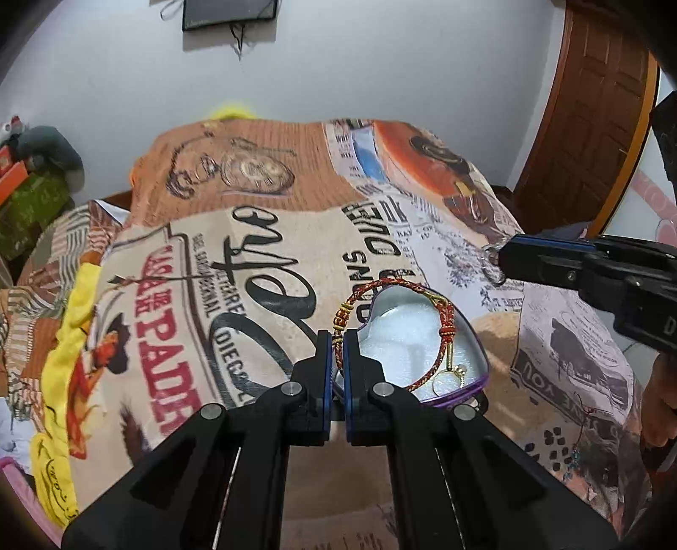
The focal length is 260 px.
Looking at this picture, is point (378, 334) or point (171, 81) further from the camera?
point (171, 81)

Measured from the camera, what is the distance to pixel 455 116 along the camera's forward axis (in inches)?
50.21

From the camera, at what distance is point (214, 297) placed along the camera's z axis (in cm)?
19.2

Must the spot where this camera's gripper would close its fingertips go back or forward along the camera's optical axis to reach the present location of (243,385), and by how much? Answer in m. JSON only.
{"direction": "forward", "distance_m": 0.031}

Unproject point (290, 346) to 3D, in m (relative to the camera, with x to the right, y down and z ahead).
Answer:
(-0.036, 0.055, 0.184)

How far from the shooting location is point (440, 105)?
120.0cm

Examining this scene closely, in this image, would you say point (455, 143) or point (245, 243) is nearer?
point (245, 243)

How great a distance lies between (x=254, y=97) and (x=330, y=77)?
1.201 feet

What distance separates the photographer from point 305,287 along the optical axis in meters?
0.210

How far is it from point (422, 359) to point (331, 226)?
7.40 inches

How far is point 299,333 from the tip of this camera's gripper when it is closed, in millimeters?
70

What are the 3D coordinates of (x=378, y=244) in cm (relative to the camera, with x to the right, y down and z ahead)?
(4.0, -2.9, 26.6)

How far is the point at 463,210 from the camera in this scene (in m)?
0.468

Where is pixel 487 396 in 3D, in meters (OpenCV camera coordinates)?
(0.102, 0.085, 0.144)

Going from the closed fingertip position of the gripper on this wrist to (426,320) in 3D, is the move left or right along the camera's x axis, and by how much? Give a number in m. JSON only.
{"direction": "right", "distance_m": 0.062}

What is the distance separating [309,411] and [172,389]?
5.18 inches

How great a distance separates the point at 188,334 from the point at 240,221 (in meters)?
0.160

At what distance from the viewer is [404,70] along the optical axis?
3.308 ft

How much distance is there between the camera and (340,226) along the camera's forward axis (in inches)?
11.41

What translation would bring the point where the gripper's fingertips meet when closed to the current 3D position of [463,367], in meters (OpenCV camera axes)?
(0.075, 0.023, 0.007)

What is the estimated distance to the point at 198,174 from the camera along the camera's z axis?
0.355 metres

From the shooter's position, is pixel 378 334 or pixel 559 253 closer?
pixel 559 253

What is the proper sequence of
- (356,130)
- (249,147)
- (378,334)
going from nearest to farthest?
(378,334), (249,147), (356,130)

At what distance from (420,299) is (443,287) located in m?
0.058

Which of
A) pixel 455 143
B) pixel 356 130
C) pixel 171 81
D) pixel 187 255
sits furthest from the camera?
pixel 455 143

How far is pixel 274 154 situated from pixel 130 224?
309mm

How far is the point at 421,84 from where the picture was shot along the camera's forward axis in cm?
108.6
